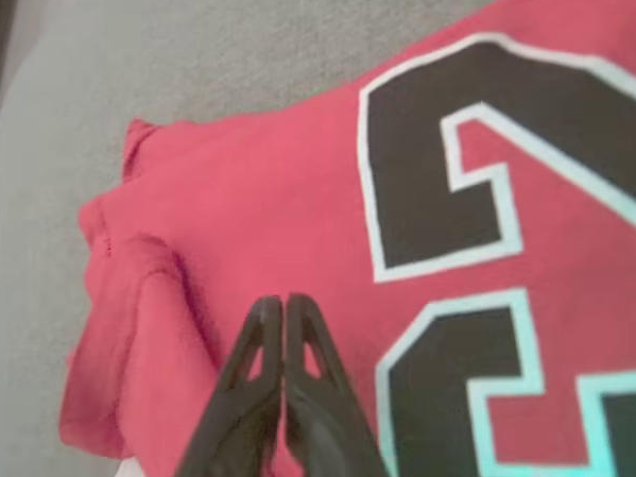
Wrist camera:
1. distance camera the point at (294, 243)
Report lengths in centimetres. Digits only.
12.0
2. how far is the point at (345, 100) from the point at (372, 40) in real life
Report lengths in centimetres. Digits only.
4.5
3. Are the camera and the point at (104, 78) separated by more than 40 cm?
no
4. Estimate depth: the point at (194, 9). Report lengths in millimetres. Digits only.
238
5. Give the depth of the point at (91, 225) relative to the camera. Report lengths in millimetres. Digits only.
197
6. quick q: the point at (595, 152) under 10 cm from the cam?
yes
